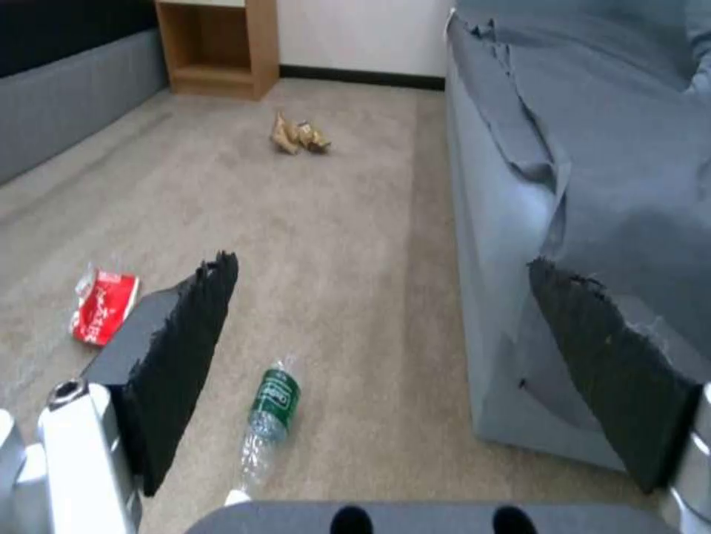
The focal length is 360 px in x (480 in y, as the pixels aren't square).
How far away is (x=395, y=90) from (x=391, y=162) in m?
0.67

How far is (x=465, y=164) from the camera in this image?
647 millimetres

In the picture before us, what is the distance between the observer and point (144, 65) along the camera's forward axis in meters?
1.52

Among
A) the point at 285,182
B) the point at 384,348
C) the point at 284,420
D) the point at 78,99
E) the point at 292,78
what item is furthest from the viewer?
the point at 292,78

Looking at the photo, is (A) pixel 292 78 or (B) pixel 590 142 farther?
(A) pixel 292 78

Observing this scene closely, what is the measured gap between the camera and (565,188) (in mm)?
337

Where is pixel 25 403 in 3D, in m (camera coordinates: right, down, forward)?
(-0.511, 0.158, 0.556)

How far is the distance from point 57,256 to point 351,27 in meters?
1.39

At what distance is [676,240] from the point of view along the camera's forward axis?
1.002 feet

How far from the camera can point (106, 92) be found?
131.8 cm

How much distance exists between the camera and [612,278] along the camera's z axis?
31.9 cm

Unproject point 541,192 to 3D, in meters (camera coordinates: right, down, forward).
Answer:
(0.187, -0.057, 0.362)

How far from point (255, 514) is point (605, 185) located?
380 mm

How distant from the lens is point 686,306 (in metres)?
0.31

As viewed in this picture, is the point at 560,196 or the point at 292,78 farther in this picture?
the point at 292,78

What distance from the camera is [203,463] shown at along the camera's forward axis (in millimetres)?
502

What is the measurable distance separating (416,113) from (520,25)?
63.8cm

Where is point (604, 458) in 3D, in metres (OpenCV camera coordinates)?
(0.345, 0.198, 0.495)

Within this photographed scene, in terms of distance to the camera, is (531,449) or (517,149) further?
(531,449)

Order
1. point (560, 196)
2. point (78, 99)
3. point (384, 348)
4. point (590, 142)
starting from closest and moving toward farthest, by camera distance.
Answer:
point (560, 196) < point (590, 142) < point (384, 348) < point (78, 99)

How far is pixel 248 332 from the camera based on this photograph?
2.199ft

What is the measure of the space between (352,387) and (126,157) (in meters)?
1.01

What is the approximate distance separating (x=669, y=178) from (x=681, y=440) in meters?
0.36
